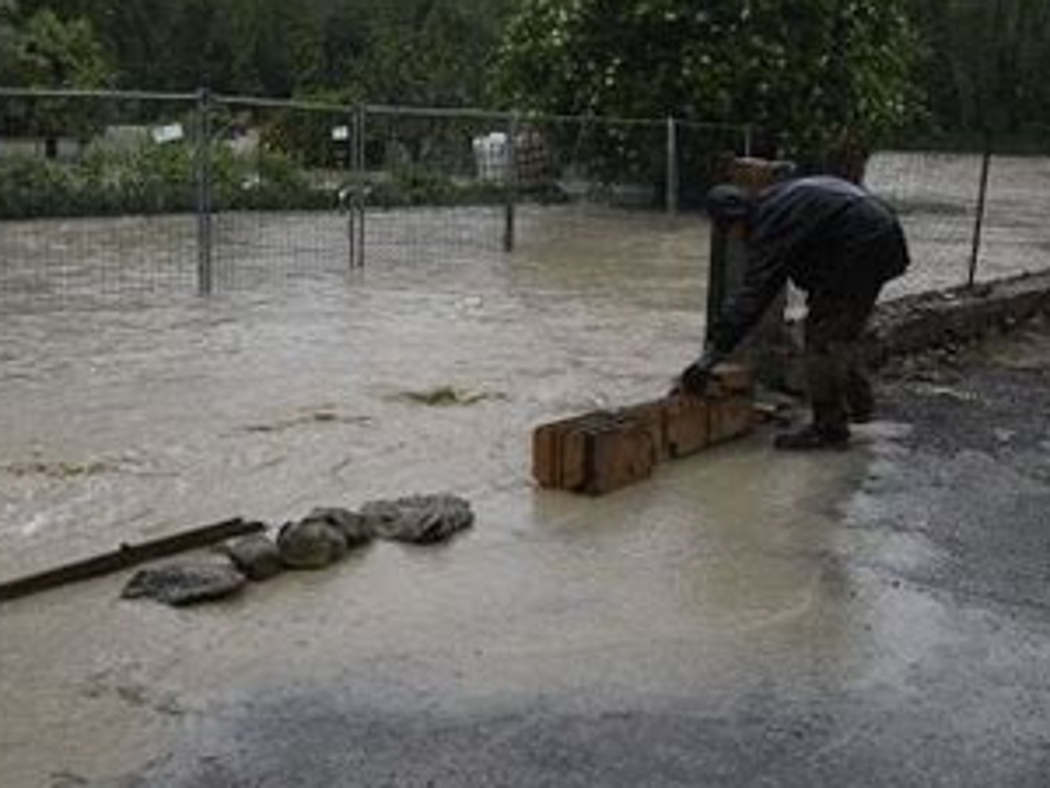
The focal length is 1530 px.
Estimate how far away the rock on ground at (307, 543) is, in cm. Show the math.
Endpoints: (276, 542), (347, 542)
Actual size ≈ 23.3 cm
Apparent size = 347 - 276 = 71 px
Distance from the camera = focal length × actual size / apparent size = 1530 × 23.3 / 71 = 502.1 cm
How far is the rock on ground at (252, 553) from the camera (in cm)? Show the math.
Endpoints: (233, 564), (278, 546)
Actual size ≈ 15.8 cm
Apparent size = √((278 - 233)² + (564 - 546)²) = 48 px
Distance from the camera = focal length × actual size / apparent size = 1530 × 15.8 / 48 = 503.6 cm
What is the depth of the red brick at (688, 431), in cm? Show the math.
Endpoints: (683, 396), (683, 458)
Actual size ≈ 27.2 cm
Apparent size = 458 - 396 = 62 px
Distance from the camera = focal length × actual size / apparent size = 1530 × 27.2 / 62 = 671.2 cm
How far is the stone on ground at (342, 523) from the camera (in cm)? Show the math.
Endpoints: (316, 508), (370, 543)
Actual size ≈ 22.4 cm
Apparent size = √((370 - 316)² + (543 - 508)²) = 64 px
Distance from the camera = focal length × actual size / apparent size = 1530 × 22.4 / 64 = 535.5 cm
